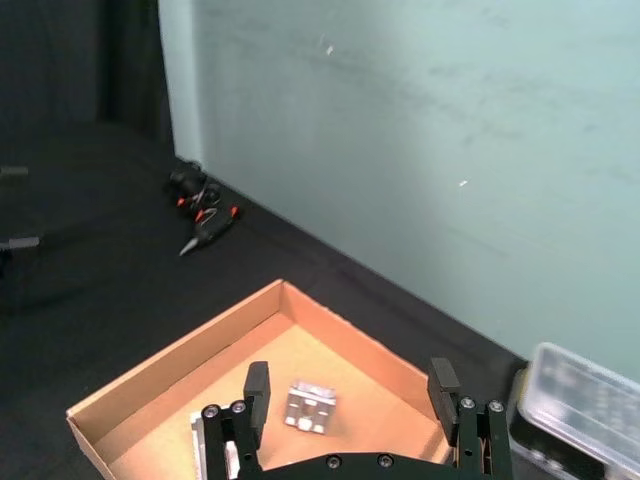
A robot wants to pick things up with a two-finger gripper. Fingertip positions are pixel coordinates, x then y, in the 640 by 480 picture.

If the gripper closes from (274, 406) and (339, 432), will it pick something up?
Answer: Yes

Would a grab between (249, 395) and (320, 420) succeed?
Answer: No

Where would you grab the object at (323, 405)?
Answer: [[268, 425], [344, 404]]

